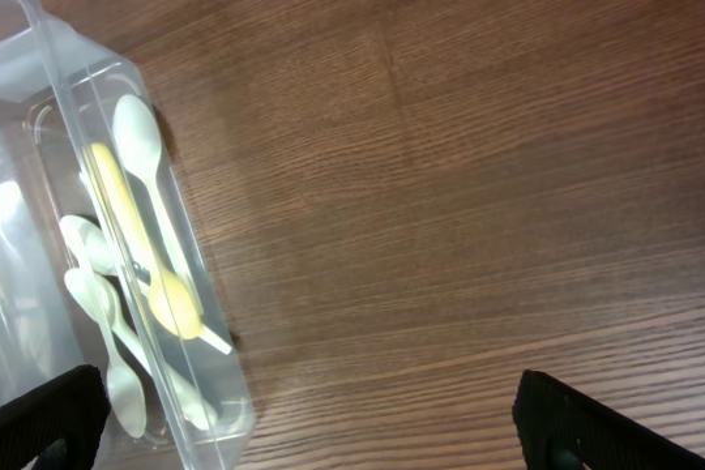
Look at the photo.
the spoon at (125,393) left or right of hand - left
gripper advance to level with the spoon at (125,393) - 168 mm
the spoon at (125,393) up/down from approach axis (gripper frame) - down 173 mm
